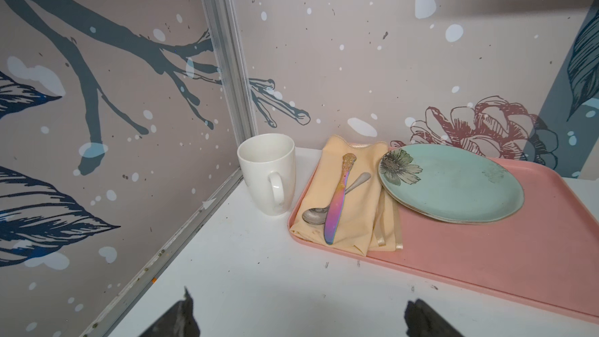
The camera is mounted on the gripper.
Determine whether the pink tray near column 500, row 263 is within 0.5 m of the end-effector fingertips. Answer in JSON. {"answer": true}
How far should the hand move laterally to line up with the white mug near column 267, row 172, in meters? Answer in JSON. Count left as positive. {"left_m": 0.038}
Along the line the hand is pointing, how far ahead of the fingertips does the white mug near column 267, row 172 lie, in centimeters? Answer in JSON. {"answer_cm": 20.6}
